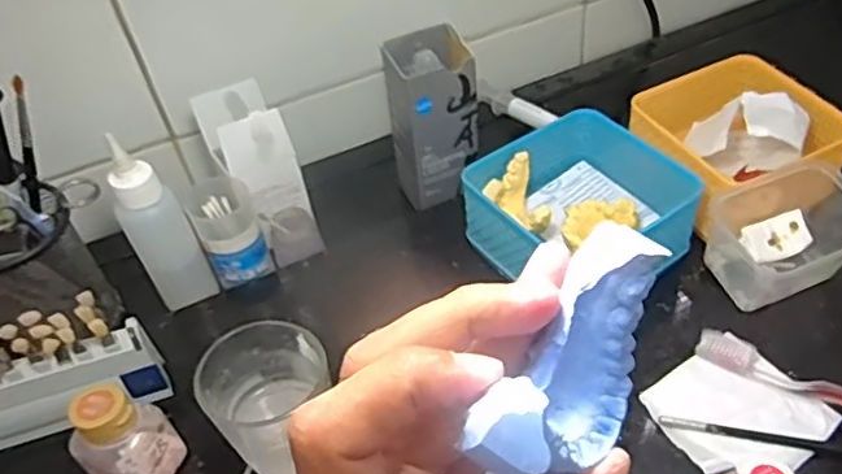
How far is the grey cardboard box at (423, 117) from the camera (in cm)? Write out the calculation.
Opposite edges: (424, 28), (447, 201)
Physical size ≈ 13.7 cm
Apparent size = √((447 − 424)² + (201 − 28)²) = 175 px
Focal length ≈ 750 px
Distance from the camera = focal length × physical size / apparent size = 750 × 13.7 / 175 = 58.7 cm
